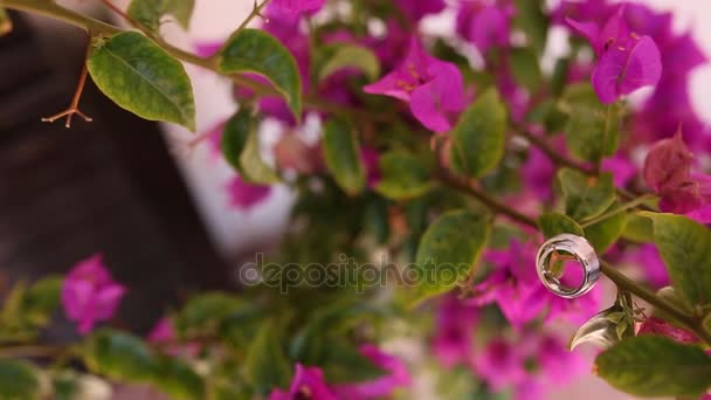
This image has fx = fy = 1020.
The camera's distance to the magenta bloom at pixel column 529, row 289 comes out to 37.7 cm.
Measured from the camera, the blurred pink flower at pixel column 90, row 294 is 45.2 cm away.
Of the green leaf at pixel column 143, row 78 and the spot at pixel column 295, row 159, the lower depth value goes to the green leaf at pixel column 143, row 78.
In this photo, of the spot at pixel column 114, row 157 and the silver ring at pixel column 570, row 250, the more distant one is the spot at pixel column 114, row 157.
